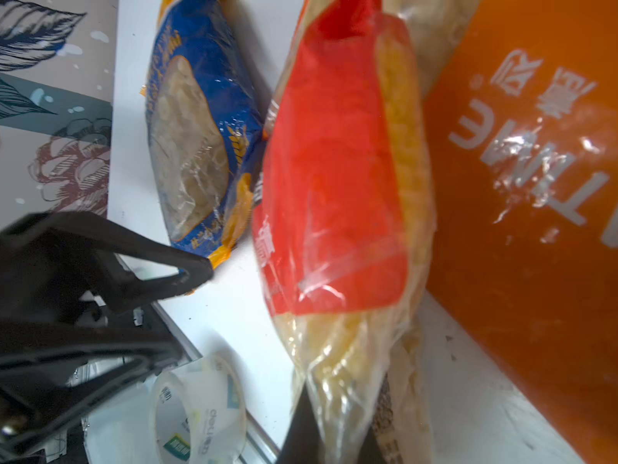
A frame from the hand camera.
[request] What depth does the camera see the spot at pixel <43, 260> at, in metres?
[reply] The depth is 0.15 m.
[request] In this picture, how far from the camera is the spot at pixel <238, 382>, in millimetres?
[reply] Looks like 279 mm.
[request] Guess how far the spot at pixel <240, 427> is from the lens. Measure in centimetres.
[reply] It's about 26 cm away.
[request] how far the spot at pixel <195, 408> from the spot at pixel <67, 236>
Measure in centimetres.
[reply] Best guess: 18 cm.
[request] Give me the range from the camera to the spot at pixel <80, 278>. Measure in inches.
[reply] 7 in, roughly.
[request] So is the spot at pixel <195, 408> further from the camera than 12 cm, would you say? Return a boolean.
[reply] True
